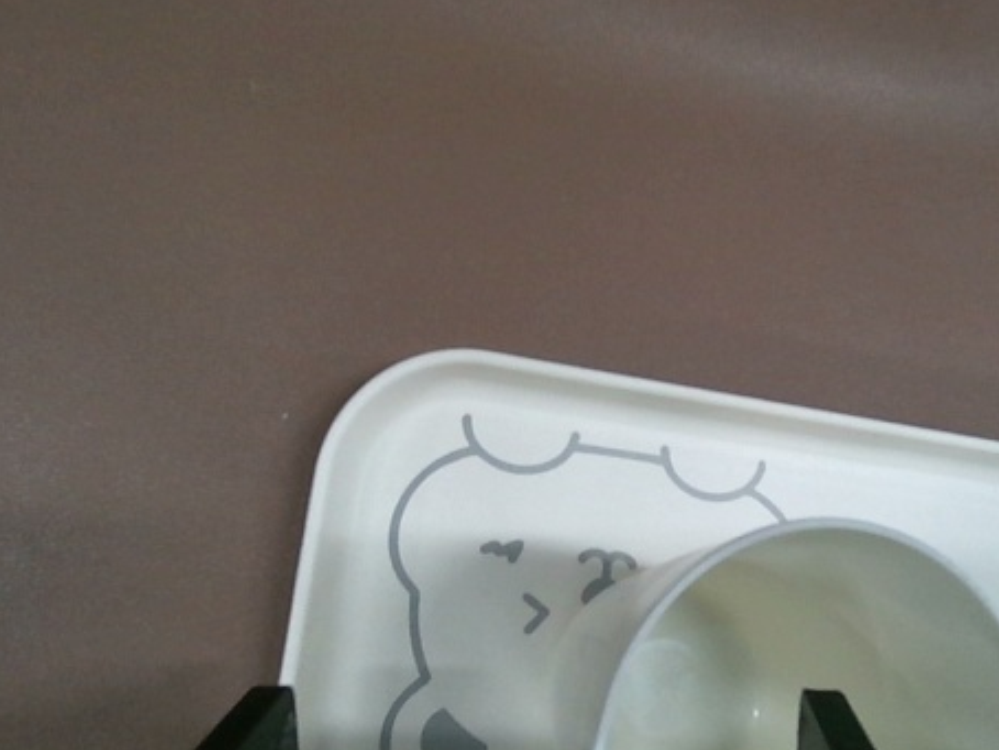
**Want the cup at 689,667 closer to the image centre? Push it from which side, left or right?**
right

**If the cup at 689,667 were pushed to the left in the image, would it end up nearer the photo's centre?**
yes

